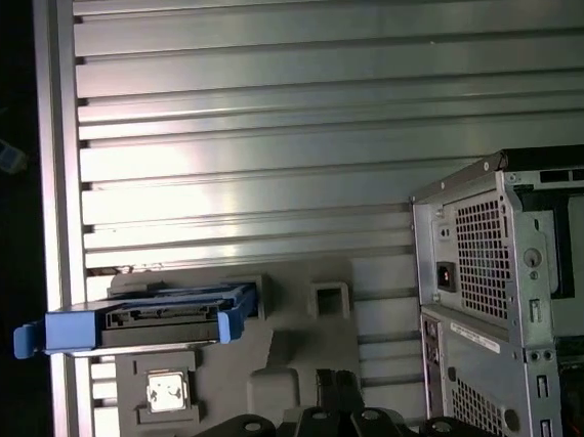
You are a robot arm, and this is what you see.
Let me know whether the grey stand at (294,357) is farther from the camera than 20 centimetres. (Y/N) Y
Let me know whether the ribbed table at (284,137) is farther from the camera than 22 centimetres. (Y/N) Y
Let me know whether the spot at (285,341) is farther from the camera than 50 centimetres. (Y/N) N
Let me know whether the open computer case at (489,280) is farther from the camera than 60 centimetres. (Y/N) N
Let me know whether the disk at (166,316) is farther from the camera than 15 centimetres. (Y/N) Y
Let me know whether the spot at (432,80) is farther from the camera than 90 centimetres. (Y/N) N
